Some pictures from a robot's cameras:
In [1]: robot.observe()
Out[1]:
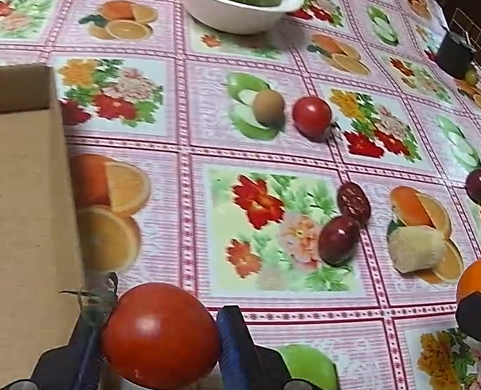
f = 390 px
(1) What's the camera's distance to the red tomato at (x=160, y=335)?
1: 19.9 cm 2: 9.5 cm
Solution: 2
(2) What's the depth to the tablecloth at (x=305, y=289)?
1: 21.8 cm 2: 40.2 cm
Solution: 1
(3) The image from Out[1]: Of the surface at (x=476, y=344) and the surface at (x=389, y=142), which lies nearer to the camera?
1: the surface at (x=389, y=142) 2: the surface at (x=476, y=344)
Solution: 2
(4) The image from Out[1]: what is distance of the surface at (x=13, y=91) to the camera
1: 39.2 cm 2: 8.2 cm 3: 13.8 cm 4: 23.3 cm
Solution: 4
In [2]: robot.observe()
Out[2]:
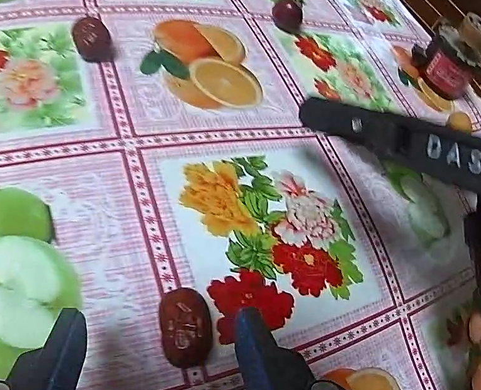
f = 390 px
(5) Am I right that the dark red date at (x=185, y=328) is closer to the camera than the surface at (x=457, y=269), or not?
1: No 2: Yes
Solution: 2
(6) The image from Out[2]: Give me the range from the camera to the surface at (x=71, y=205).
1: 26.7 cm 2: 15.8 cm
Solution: 2
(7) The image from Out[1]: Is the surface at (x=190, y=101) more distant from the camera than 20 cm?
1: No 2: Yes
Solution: 2
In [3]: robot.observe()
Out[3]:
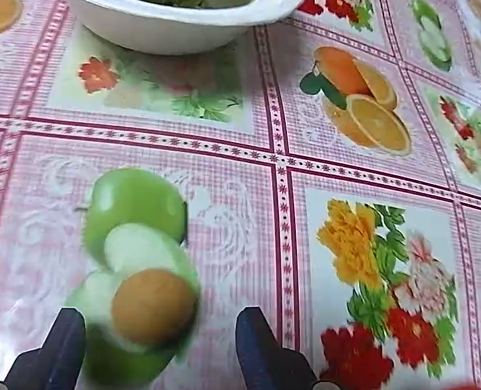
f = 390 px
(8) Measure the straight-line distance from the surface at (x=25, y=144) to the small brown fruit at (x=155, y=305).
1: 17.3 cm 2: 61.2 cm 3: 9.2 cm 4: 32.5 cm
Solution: 3
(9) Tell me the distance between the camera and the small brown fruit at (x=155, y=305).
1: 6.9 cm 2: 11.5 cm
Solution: 2
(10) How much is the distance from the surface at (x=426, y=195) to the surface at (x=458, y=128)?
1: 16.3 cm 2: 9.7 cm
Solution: 2
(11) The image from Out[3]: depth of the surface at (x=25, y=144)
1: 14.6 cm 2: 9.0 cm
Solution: 1
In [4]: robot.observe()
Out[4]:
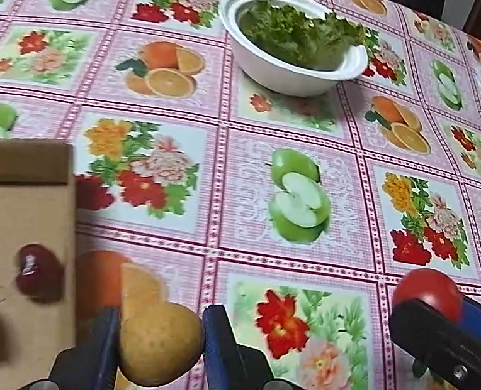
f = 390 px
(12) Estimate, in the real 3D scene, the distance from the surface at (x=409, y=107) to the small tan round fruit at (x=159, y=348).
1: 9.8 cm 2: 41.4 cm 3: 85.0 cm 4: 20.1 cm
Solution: 2
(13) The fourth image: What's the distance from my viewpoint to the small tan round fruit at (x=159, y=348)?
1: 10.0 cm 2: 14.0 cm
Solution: 1
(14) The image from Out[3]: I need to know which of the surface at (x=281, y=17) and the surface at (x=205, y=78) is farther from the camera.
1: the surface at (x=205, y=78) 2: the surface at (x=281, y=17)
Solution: 1
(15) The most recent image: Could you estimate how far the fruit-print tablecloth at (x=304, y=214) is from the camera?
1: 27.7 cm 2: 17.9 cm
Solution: 1
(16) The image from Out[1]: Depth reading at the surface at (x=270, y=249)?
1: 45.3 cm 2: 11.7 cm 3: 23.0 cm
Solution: 3
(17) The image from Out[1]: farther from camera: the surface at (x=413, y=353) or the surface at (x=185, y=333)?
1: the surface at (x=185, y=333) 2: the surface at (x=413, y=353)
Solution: 2
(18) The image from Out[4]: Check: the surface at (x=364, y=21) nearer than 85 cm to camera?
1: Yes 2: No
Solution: 1
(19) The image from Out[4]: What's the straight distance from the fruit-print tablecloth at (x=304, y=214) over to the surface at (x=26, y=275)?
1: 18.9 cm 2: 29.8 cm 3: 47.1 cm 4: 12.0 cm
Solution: 1
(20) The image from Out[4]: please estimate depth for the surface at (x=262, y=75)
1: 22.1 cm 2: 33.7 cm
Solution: 2
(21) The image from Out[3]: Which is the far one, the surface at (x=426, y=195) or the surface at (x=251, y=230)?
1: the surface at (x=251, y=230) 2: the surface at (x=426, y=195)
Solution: 2
